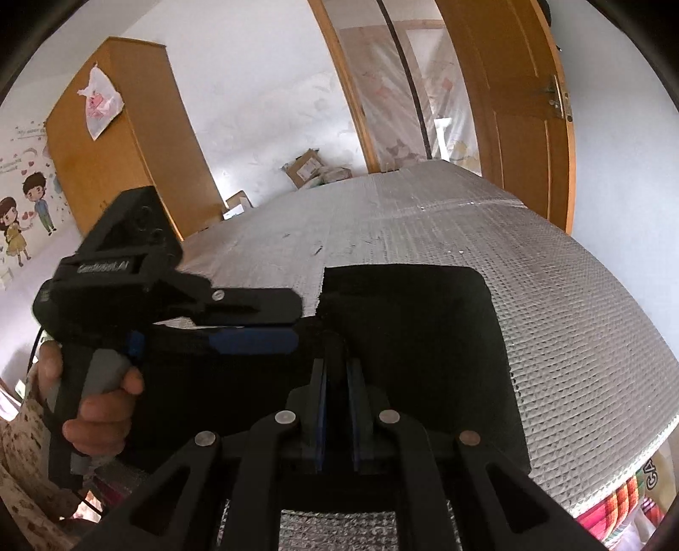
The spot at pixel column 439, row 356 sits 0.132 metres from the camera.
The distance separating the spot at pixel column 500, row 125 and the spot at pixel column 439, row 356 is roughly 1.578 metres.
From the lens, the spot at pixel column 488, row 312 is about 0.149 metres away.
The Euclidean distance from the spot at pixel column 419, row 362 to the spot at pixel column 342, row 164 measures 1.516 metres.
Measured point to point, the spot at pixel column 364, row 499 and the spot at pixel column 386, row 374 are 0.067 metres apart.
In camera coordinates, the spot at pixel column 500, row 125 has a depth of 1.001 metres.
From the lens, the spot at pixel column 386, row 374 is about 0.130 metres away.
